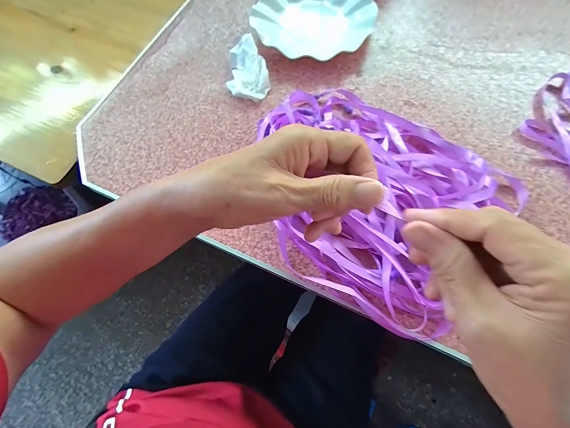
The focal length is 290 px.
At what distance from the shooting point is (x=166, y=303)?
1.038 metres

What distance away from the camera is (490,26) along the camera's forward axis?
45.2cm

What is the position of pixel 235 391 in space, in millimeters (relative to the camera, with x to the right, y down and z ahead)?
(-66, 237, 389)

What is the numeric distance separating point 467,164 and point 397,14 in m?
0.286

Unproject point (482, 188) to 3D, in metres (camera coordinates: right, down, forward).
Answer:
(0.221, -0.029, 0.326)

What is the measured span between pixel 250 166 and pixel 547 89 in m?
0.471

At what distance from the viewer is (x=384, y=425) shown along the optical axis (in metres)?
0.887

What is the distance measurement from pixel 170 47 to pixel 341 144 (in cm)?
39.4

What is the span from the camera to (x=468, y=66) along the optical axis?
1.392 feet

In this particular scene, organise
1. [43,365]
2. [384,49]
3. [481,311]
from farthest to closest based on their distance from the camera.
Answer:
[43,365] → [384,49] → [481,311]

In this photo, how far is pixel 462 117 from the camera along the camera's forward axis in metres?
0.394

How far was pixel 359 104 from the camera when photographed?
40.0cm

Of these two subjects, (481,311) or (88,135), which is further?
(88,135)

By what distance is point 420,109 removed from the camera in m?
0.400

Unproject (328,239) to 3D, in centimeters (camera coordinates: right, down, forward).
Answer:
(4.7, 2.8, 31.4)

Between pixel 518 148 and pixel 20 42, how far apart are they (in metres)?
0.929

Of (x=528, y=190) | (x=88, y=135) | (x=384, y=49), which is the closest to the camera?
(x=528, y=190)

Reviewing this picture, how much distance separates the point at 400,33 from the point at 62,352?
4.189 ft

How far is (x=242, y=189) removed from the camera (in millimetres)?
176

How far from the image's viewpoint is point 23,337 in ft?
0.812

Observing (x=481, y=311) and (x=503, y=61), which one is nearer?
(x=481, y=311)

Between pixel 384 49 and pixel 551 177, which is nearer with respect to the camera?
pixel 551 177

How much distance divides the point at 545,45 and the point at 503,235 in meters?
0.486
